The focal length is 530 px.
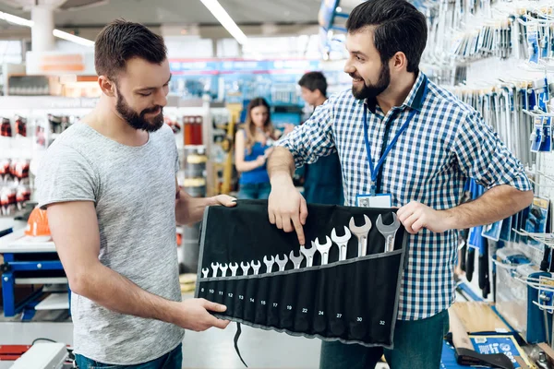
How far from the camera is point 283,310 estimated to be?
157cm

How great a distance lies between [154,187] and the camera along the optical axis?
1.66 meters

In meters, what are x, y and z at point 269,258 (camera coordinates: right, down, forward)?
(-0.02, 0.22, 1.56)

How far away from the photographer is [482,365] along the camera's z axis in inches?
103

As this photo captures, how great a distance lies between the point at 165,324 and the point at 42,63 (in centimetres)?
503

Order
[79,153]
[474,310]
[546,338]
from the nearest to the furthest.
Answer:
[79,153] → [546,338] → [474,310]

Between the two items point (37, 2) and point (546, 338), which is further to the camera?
point (37, 2)

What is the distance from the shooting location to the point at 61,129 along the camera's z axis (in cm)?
519

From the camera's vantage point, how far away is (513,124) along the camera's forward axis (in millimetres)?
2793

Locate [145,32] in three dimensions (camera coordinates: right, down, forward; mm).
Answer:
(-382, -441, 1531)

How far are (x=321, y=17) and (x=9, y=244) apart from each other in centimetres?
830

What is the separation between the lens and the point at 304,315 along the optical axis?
1.56 meters

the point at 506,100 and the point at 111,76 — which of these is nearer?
the point at 111,76

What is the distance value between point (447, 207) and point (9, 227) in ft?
13.4

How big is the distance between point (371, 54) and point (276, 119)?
8015mm

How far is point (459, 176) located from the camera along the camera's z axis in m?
1.64

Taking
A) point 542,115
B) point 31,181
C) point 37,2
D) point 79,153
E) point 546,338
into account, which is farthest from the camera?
point 37,2

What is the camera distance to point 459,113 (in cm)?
153

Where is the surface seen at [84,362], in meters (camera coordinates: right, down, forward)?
(-0.59, 0.55, 1.62)

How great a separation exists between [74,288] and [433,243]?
1.04 meters

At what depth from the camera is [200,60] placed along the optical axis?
13812mm

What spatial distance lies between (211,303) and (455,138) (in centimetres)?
86
